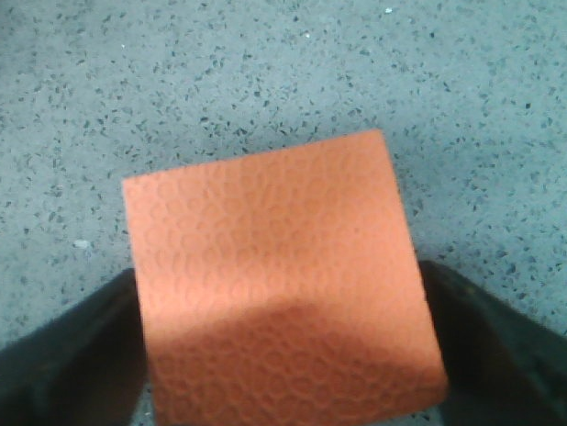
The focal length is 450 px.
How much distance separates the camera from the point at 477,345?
92mm

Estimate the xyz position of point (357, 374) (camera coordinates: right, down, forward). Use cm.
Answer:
(1.3, 2.7, 7.9)

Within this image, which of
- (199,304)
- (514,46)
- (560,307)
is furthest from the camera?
(514,46)

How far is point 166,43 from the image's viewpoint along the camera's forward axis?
0.162 m

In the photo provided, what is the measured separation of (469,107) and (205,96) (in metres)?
0.094

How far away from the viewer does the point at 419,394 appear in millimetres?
80

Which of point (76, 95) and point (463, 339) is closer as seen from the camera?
point (463, 339)

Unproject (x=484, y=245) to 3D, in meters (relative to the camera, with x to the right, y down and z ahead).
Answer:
(0.066, 0.011, 0.149)

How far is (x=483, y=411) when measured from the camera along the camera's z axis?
9.1 centimetres

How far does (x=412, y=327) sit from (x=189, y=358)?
0.039 m

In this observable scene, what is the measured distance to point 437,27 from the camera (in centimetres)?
16.7

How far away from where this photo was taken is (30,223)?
14.6 centimetres

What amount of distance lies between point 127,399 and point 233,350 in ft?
0.140

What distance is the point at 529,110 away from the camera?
0.528 feet

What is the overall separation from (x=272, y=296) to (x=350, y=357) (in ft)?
0.055

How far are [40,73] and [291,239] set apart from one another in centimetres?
12.6

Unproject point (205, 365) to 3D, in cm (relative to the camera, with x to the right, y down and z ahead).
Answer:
(-1.3, 2.6, 7.8)

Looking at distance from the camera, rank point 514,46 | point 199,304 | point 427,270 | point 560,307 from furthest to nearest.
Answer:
point 514,46
point 560,307
point 427,270
point 199,304

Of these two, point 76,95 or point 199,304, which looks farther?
point 76,95

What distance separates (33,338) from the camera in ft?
0.263

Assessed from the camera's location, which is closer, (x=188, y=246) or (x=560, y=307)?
(x=188, y=246)

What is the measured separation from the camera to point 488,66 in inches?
6.47

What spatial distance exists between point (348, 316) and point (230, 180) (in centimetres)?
3.2
